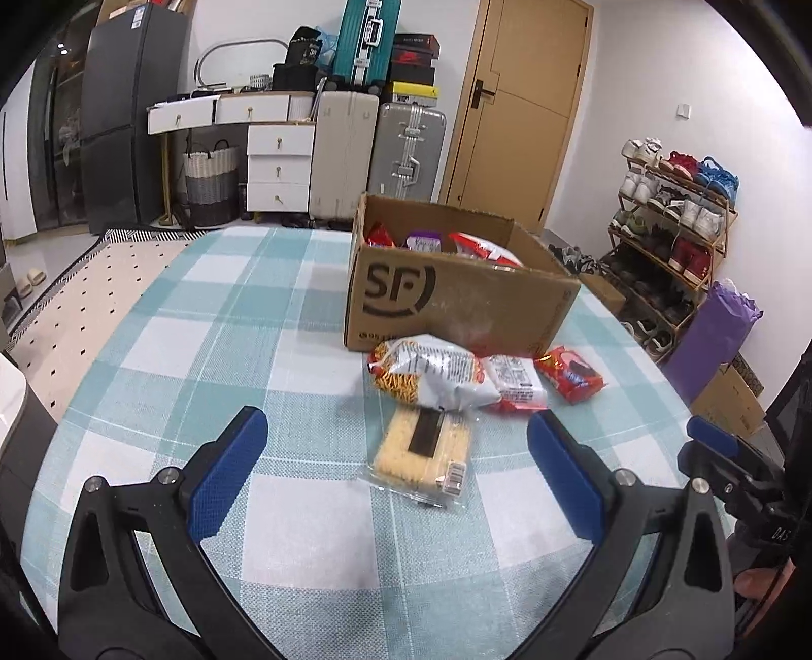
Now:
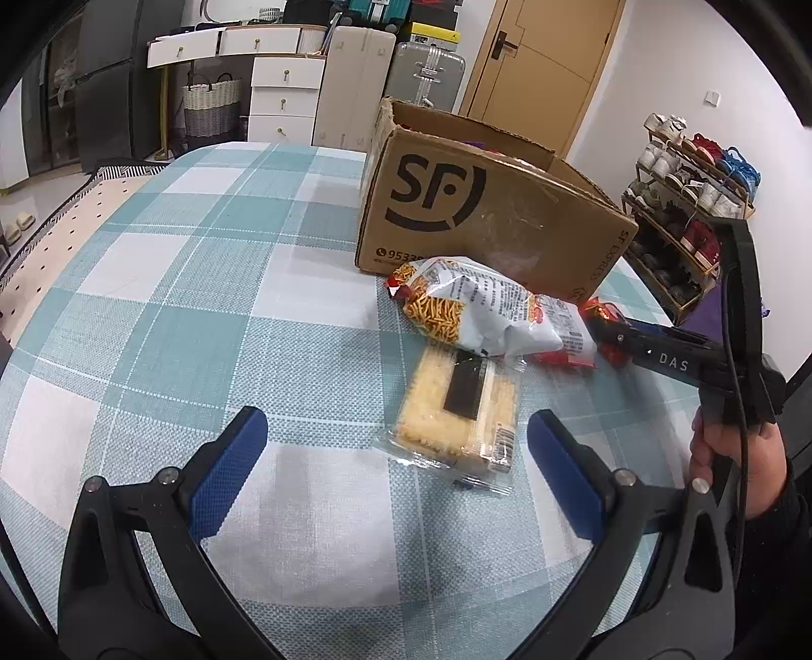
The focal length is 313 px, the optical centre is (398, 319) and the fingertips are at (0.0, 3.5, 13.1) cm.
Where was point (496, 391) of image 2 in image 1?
[451, 436]
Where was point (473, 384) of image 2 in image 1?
[433, 431]
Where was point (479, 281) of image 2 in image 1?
[430, 356]
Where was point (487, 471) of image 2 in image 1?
[443, 494]
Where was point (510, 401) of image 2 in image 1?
[462, 442]
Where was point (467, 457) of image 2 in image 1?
[426, 484]
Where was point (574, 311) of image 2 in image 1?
[529, 364]
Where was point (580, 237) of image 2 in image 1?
[523, 305]
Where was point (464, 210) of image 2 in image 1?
[422, 299]
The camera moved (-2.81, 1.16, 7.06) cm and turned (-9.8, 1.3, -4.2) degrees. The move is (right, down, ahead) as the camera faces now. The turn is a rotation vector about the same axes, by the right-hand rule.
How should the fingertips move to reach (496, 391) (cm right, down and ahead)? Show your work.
Match in image 1: (451, 436)
Lens distortion: small
With the camera's turn undone = (451, 436) rotated by (9.8, -1.3, 4.2) degrees = (435, 381)
Disparity in x = 435 - 496 = -61 px
Pixels from centre = 435 - 398 = 37 px
Depth = (focal length × move right - pixels from centre × move ahead) / disparity = (313 × (-2.81) - 37 × 7.06) / (-61) = (-879.53 - 261.22) / (-61) = -1140.75 / (-61) = 18.7 cm
Right of the camera ≈ 6.2 cm
Down from the camera ≈ 4.6 cm
Offset = (right, down, depth) - fingertips = (6.2, 4.6, 18.7) - (0.0, 3.5, 13.1) = (6.2, 1.1, 5.6) cm
Would the fingertips close on that exact spot? no
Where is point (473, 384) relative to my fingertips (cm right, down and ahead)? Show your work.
Match in image 1: (433, 431)
Lens distortion: small
With the camera's turn undone = (433, 431) rotated by (9.8, -1.3, 4.2) degrees = (418, 375)
Disparity in x = 418 - 473 = -55 px
Pixels from centre = 418 - 398 = 20 px
Depth = (focal length × move right - pixels from centre × move ahead) / disparity = (313 × (-2.81) - 20 × 7.06) / (-55) = (-879.53 - 141.2) / (-55) = -1020.73 / (-55) = 18.6 cm
Right of the camera ≈ 4.6 cm
Down from the camera ≈ 4.0 cm
Offset = (right, down, depth) - fingertips = (4.6, 4.0, 18.6) - (0.0, 3.5, 13.1) = (4.6, 0.5, 5.5) cm
Would the fingertips close on that exact spot? no
